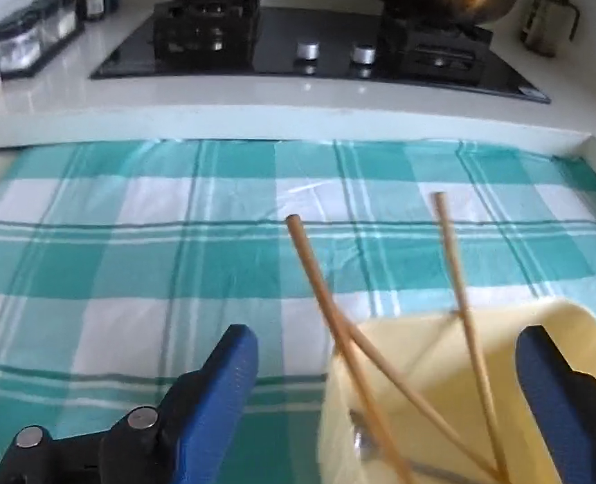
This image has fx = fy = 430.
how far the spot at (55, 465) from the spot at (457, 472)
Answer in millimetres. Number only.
265

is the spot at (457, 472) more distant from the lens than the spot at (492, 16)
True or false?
false

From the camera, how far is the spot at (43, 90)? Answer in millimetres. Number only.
532

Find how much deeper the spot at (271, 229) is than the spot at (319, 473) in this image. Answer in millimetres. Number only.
170

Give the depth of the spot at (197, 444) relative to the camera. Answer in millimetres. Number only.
83

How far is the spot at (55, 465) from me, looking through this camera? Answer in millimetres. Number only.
75

